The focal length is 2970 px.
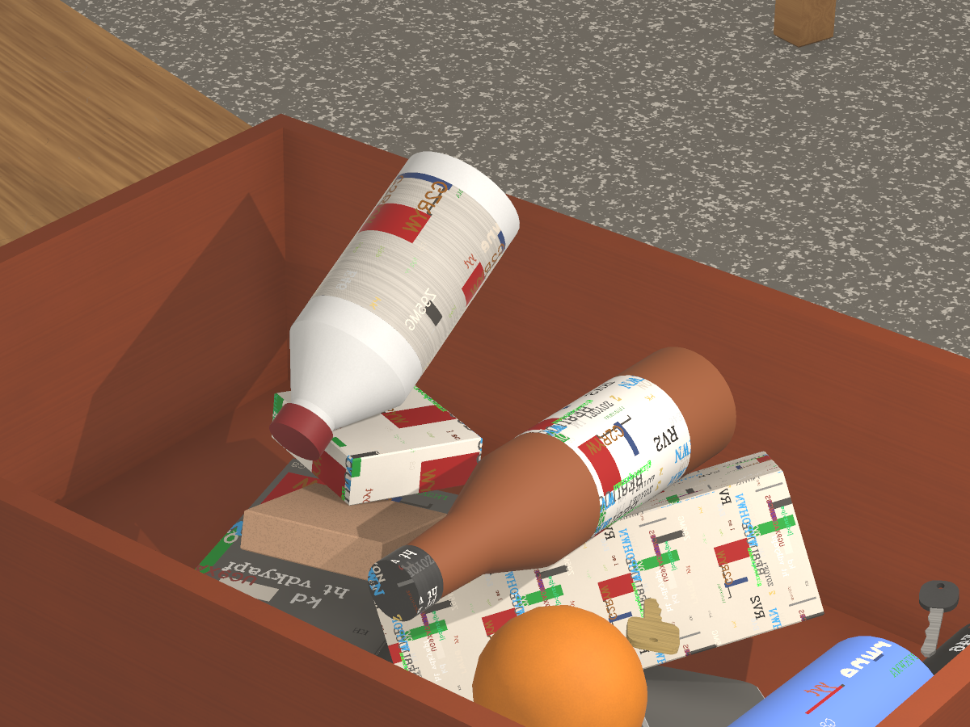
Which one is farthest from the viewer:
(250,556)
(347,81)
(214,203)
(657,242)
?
(347,81)

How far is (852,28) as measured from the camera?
12.934 ft

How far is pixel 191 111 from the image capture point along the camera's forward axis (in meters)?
2.140

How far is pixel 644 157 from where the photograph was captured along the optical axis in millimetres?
3581

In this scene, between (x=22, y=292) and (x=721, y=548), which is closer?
(x=721, y=548)

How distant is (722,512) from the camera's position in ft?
4.678

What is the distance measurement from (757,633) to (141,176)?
75.9cm

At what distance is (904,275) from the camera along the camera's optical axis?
10.895ft

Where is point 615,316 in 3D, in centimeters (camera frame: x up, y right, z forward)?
(2.6, 7.0, 160.4)

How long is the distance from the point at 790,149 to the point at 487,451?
1.960 metres

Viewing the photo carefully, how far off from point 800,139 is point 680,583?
2.257m

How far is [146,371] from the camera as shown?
1.683 m

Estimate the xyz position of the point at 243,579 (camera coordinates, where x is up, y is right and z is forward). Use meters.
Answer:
(-0.112, -0.125, 1.540)

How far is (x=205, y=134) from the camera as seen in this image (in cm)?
210.5

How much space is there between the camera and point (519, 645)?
130.8 cm

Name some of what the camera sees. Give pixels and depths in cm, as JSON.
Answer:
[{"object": "bottle", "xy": [566, 480], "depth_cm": 137.7}, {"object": "box", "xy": [332, 530], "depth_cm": 145.6}]

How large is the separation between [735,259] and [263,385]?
1632 millimetres

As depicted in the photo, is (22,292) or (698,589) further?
(22,292)
